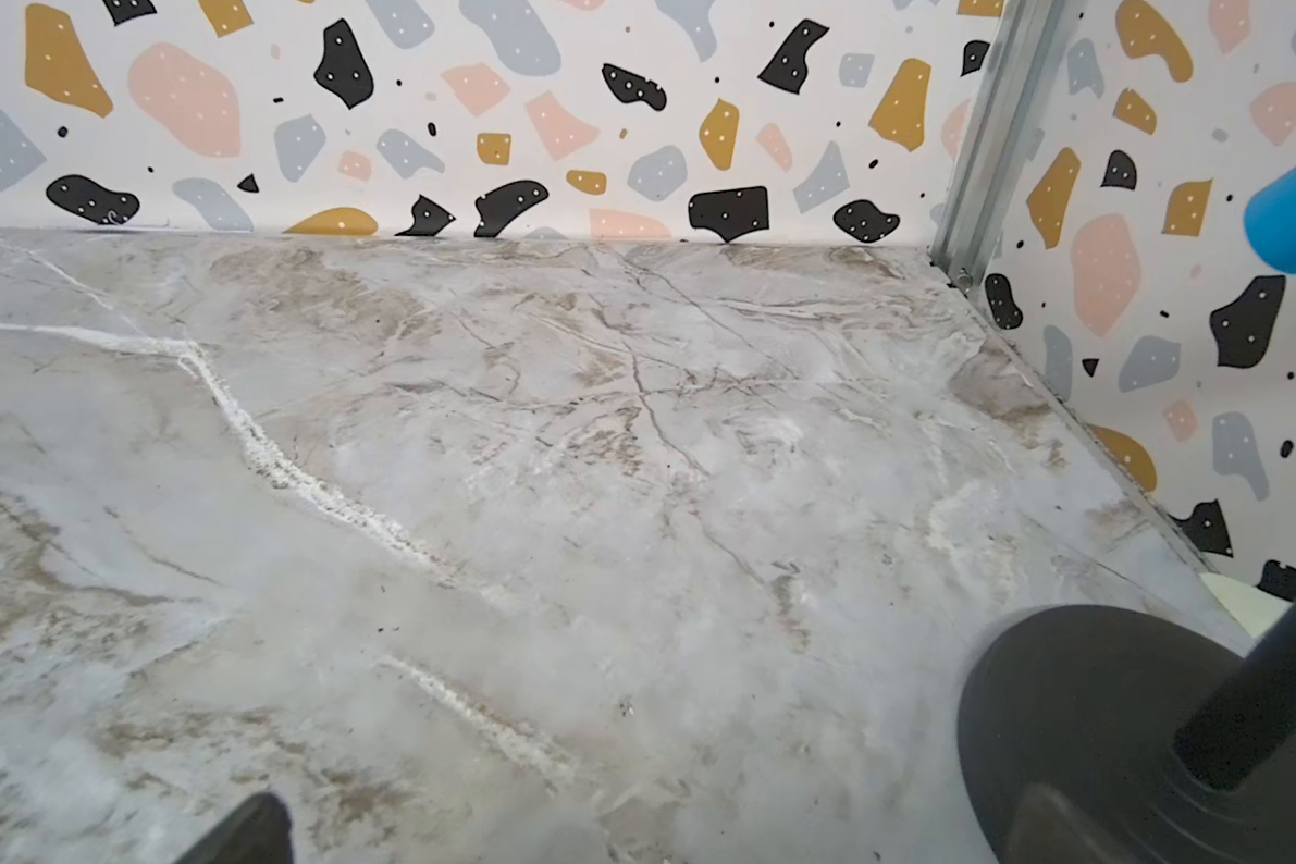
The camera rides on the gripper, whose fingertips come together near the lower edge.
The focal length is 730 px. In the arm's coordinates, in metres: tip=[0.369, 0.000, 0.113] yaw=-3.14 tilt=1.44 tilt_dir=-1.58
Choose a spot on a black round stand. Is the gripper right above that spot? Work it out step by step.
Black round stand: at (1290, 859)
Going straight down, the gripper lands: below the image
Gap right in the image ~ 0.164 m
Gap up in the image ~ 0.044 m
Image right, in the arm's axes = (cos(yaw), sin(yaw)) = (cos(-3.14), sin(-3.14)) = (-1.000, -0.002)
Image up, in the arm's axes = (-sin(yaw), cos(yaw)) = (0.002, -1.000)
Move = gap right * image right + gap up * image up = 0.164 * (-1.000, -0.002) + 0.044 * (0.002, -1.000) = (-0.164, -0.044) m
Goal = tip + move = (0.369, 0.000) + (-0.164, -0.044) = (0.205, -0.044) m
Distance to move = sqrt((-0.164)**2 + (-0.044)**2) = 0.170 m
Lined up (within 0.02 m)? 0.170 >= 0.02, so no
